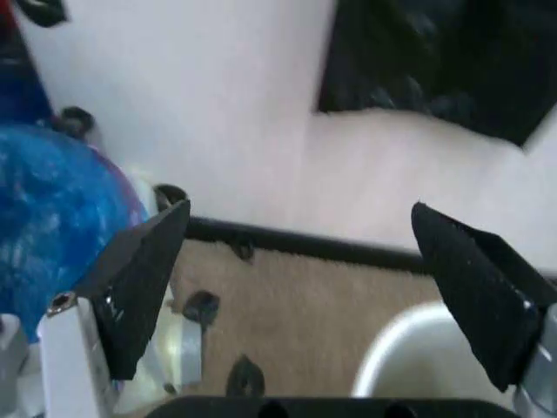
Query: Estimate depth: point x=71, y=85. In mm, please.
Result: I'd say 426 mm.
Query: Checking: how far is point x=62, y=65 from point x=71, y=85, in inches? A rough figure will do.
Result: approx 1 in
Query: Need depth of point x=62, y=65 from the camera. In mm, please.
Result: Depth: 408 mm.
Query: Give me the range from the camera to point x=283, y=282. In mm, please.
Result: 588 mm, roughly.
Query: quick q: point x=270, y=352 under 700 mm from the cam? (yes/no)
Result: yes
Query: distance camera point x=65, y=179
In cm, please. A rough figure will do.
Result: It's 36 cm away.
